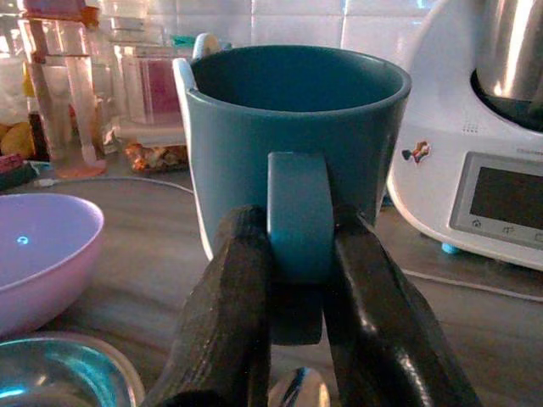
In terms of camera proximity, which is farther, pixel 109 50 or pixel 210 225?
pixel 109 50

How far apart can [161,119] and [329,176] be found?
0.45m

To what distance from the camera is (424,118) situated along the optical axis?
0.32 metres

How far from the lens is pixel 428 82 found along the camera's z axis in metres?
0.33

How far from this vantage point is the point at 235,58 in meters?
0.15

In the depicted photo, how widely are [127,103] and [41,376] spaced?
429 mm

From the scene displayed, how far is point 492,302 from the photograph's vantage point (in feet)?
0.81

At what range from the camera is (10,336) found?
0.577ft

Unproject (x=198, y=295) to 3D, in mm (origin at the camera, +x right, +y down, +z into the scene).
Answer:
(-13, 18, 62)

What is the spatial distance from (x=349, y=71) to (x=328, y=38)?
48.8 centimetres

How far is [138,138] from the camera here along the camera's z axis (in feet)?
1.50

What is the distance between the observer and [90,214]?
0.825ft

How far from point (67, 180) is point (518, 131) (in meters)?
0.52

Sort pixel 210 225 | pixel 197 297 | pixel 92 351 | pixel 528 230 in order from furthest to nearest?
pixel 528 230, pixel 92 351, pixel 210 225, pixel 197 297

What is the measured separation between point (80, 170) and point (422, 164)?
44.3 centimetres

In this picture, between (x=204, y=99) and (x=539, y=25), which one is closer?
(x=204, y=99)

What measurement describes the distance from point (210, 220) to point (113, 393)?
103 millimetres

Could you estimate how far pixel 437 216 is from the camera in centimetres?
28.8

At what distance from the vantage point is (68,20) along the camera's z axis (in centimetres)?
44.8

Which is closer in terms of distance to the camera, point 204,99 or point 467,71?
point 204,99

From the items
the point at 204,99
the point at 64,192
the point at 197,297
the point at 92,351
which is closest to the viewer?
the point at 197,297

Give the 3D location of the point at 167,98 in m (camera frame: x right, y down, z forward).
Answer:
(-0.161, -0.156, 0.531)

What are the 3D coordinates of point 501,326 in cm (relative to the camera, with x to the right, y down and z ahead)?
(15.4, 8.5, 22.7)
